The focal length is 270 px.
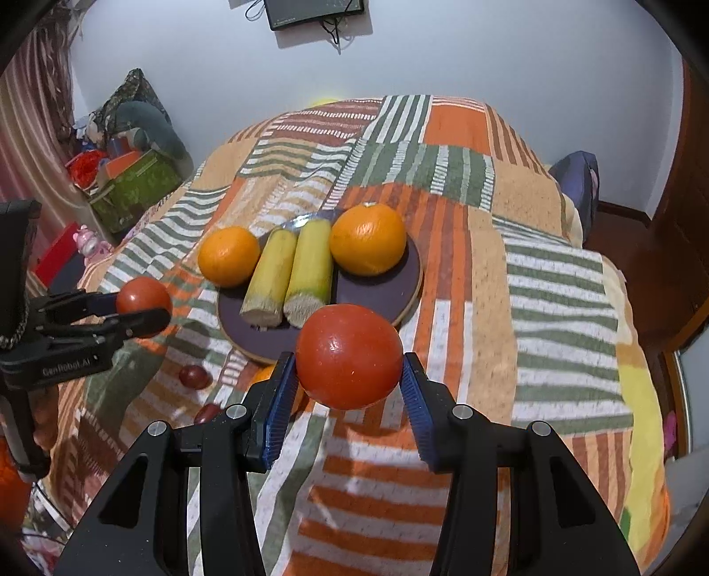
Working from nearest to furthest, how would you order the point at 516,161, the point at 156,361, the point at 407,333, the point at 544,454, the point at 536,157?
the point at 544,454
the point at 407,333
the point at 156,361
the point at 516,161
the point at 536,157

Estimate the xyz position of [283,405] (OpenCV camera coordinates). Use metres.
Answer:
(-0.022, 0.038, 0.087)

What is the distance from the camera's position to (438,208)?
317mm

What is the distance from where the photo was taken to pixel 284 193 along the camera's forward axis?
0.374m

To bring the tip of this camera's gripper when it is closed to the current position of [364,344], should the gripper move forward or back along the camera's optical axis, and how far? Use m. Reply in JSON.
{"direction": "back", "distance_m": 0.032}

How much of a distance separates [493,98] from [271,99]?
101.2 centimetres

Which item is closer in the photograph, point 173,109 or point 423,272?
point 423,272

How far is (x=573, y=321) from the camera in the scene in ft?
0.558

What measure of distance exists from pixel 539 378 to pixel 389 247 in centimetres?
15.2

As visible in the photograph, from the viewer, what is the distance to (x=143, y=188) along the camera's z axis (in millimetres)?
1078

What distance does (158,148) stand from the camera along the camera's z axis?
108.1 centimetres

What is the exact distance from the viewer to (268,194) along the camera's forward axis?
0.366m

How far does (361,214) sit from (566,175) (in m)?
1.263

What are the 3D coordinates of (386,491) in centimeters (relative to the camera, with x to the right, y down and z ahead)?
(2.3, 11.4, 12.7)

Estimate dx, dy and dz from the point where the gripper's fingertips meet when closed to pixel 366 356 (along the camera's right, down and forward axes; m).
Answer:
(0.006, -0.014, -0.033)

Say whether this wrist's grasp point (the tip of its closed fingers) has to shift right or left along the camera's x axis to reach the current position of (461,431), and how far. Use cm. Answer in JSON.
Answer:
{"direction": "right", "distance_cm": 3.2}

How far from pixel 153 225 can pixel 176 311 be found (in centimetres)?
20.1

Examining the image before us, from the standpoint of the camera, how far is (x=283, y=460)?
0.149m

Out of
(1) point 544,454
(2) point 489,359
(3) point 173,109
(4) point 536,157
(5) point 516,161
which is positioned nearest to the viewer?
(1) point 544,454

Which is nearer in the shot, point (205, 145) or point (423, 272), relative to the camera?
point (423, 272)

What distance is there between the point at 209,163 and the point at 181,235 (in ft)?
0.608

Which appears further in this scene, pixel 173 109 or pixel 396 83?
pixel 173 109

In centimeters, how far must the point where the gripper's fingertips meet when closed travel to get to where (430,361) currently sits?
7.1

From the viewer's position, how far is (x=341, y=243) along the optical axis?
220 mm

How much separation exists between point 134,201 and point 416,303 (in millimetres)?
1491

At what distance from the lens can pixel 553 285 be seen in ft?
0.657

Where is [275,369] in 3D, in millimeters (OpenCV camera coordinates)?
(-27, 29, 99)
